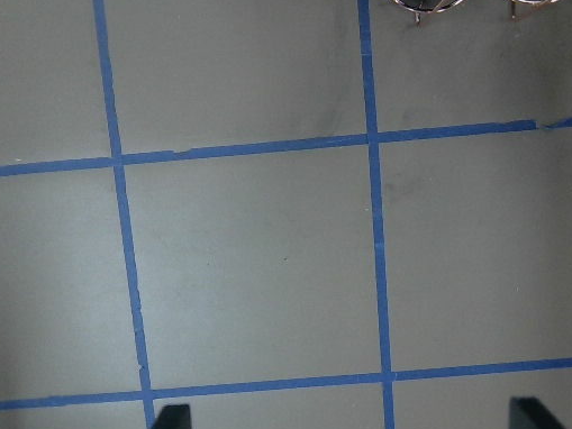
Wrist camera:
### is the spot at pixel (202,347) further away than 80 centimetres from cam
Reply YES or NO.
NO

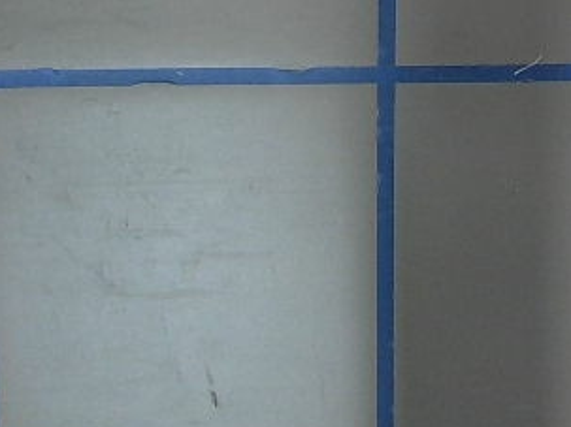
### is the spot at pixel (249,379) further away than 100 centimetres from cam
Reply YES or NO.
NO

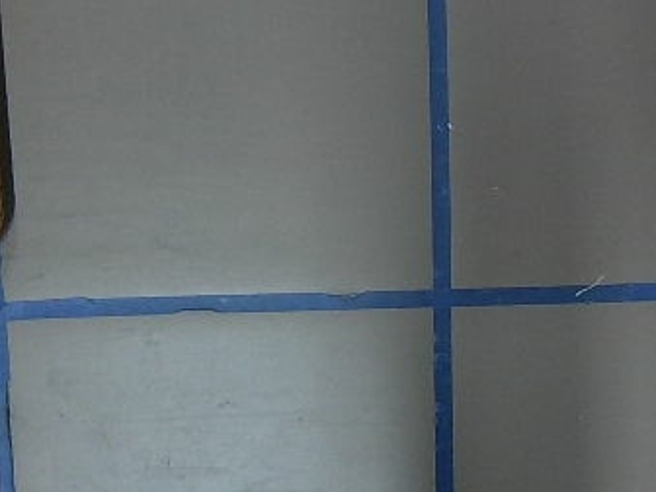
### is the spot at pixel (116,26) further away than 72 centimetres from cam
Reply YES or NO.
NO

